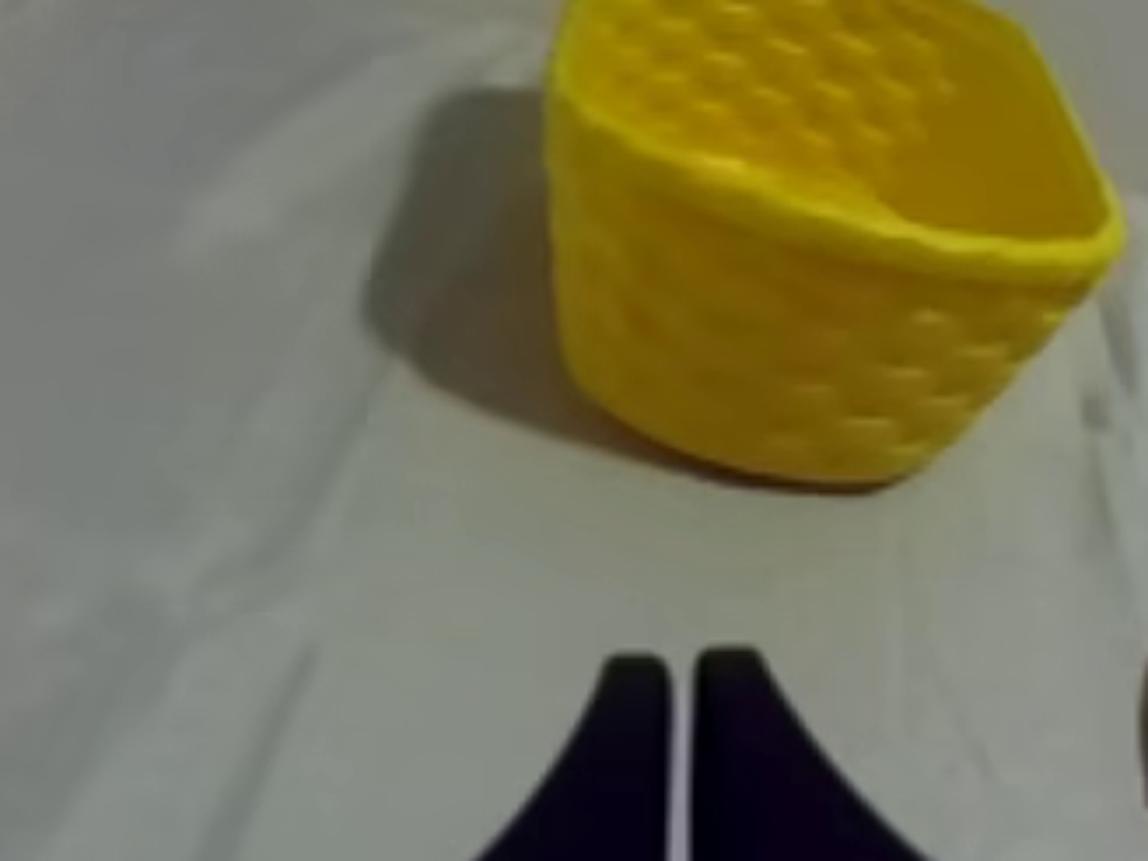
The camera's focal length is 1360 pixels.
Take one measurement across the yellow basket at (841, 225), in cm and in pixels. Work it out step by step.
Physical size ≈ 17.3 cm
Edges: (549, 143), (1090, 288)
Apparent size = √((1090 - 549)² + (288 - 143)²) = 560 px
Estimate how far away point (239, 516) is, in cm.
38.7
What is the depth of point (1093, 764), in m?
0.379
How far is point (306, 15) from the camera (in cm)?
66.3
